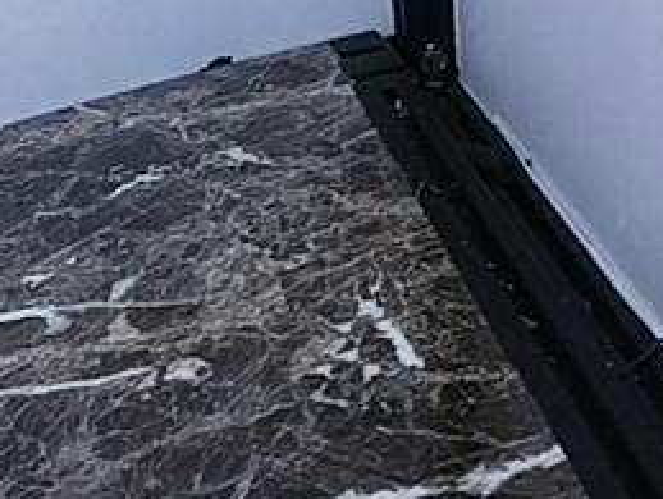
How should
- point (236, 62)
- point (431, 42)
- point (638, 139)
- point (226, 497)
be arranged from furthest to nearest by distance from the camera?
point (431, 42), point (236, 62), point (638, 139), point (226, 497)

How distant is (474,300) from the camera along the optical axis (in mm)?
306

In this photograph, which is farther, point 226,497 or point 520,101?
point 520,101

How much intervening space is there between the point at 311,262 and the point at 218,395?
70 millimetres

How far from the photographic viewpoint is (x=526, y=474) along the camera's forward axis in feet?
0.81

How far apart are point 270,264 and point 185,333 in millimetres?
45

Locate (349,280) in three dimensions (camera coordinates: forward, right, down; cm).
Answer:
(32.5, 0.7, 1.1)

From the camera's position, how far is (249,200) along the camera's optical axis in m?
0.37

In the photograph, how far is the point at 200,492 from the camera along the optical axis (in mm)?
261

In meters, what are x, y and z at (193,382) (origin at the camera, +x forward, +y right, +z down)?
(0.295, -0.047, 0.045)

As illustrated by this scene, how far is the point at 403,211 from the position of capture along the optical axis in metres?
0.35

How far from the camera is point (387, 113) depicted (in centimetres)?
41.9

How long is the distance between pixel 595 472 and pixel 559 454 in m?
0.01

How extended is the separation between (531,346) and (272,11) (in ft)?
0.91

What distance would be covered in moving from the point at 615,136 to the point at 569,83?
0.04m

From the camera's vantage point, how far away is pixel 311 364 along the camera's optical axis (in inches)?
11.63

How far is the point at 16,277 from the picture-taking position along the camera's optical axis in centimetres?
35.4

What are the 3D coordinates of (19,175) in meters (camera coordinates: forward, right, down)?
(0.416, -0.155, -0.036)

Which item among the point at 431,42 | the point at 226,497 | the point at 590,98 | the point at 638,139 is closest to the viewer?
the point at 226,497

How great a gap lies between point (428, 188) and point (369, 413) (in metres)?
0.12

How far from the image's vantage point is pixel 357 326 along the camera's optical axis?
0.31 m

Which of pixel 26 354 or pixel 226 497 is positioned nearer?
pixel 226 497

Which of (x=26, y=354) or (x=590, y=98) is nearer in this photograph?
(x=26, y=354)
